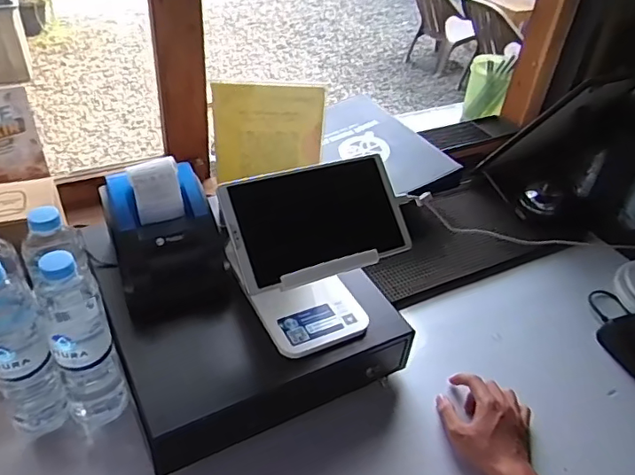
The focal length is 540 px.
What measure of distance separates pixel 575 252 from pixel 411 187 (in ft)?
0.99

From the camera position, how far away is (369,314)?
68.1 centimetres

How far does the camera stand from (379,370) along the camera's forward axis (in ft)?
2.23

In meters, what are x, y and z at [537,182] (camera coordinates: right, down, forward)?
(0.421, -0.104, 1.022)

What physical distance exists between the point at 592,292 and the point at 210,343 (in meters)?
0.64

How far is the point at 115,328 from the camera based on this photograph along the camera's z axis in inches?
25.13

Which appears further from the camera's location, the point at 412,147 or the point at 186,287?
the point at 412,147

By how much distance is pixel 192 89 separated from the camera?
2.747 feet

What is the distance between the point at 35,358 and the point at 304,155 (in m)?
0.41

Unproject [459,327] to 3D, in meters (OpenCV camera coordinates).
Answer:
(0.236, 0.149, 0.888)

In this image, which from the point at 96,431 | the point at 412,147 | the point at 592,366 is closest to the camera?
the point at 96,431

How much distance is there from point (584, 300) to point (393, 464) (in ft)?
1.52

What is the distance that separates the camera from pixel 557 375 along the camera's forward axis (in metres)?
0.81

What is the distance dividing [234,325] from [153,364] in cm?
10.5

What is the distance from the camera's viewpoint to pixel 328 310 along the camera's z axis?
2.200 ft

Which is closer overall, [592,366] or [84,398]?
[84,398]

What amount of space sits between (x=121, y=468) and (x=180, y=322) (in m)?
0.17

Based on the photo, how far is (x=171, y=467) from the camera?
57.5 cm

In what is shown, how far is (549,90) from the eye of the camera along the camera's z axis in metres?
1.10

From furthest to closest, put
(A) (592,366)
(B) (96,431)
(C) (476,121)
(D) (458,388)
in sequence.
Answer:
(C) (476,121)
(A) (592,366)
(D) (458,388)
(B) (96,431)

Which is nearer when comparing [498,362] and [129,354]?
[129,354]

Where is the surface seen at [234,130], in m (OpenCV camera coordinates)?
(-0.113, -0.146, 0.731)

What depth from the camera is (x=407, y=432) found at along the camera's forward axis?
2.133 ft
